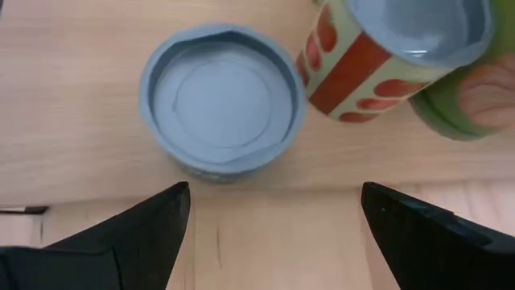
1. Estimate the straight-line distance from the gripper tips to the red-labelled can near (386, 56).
64 mm, roughly.
